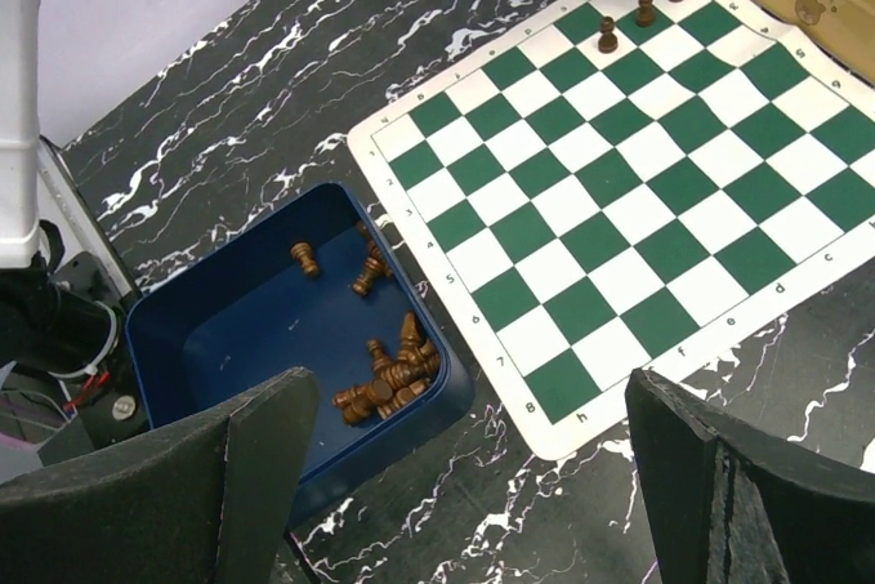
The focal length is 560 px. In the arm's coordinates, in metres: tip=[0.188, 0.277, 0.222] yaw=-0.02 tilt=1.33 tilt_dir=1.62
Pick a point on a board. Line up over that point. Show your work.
Board: at (634, 192)
Where the gripper would land: (569, 492)
Gap right in the image ≈ 0.061 m
Gap up in the image ≈ 0.201 m
Image right, in the arm's axes = (cos(yaw), sin(yaw)) = (cos(-0.02), sin(-0.02)) = (1.000, -0.020)
Image up, in the arm's axes = (-sin(yaw), cos(yaw)) = (0.020, 1.000)
Move = gap right * image right + gap up * image up = 0.061 * (1.000, -0.020) + 0.201 * (0.020, 1.000) = (0.065, 0.200) m
New position = tip + move = (0.188, 0.277) + (0.065, 0.200) = (0.253, 0.477) m
Distance to move = sqrt(0.065^2 + 0.200^2) = 0.210 m
Lined up before the move (within 0.02 m)? 0.210 >= 0.02, so no
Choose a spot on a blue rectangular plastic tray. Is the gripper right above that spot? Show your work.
Blue rectangular plastic tray: at (240, 321)
Where the gripper would land: (569, 492)
Gap right in the image ≈ -0.245 m
Gap up in the image ≈ 0.135 m
Image right, in the arm's axes = (cos(yaw), sin(yaw)) = (cos(-0.02), sin(-0.02)) = (1.000, -0.020)
Image up, in the arm's axes = (-sin(yaw), cos(yaw)) = (0.020, 1.000)
Move = gap right * image right + gap up * image up = -0.245 * (1.000, -0.020) + 0.135 * (0.020, 1.000) = (-0.242, 0.140) m
New position = tip + move = (0.188, 0.277) + (-0.242, 0.140) = (-0.054, 0.417) m
Distance to move = sqrt((-0.242)^2 + 0.140^2) = 0.280 m
Lined up (within 0.02 m)? 0.280 >= 0.02, so no
